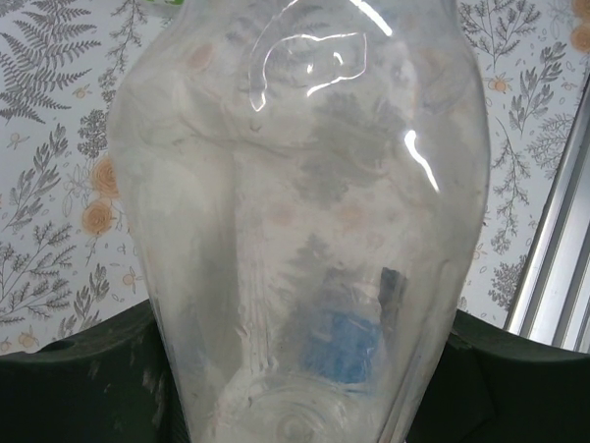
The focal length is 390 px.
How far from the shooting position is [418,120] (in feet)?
1.057

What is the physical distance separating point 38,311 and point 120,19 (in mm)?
294

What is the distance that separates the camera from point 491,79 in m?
0.380

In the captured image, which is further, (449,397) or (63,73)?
(63,73)

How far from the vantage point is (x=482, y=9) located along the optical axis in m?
0.394

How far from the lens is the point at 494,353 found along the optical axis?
69 mm

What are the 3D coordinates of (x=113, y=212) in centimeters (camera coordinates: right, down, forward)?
(-16.7, -0.8, 35.1)

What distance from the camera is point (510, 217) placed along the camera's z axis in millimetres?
355

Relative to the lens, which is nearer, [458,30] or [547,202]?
[547,202]

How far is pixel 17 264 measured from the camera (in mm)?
341

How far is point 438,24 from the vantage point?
0.374 metres

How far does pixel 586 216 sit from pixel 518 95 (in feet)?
0.431

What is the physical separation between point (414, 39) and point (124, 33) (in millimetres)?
283

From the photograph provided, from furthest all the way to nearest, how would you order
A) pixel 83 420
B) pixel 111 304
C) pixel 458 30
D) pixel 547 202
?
pixel 458 30, pixel 547 202, pixel 111 304, pixel 83 420

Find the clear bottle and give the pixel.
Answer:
(306,236)

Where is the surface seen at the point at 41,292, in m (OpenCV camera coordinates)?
(-0.225, 0.063, 0.337)

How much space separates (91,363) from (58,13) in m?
0.450

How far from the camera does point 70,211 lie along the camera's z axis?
35.0 centimetres
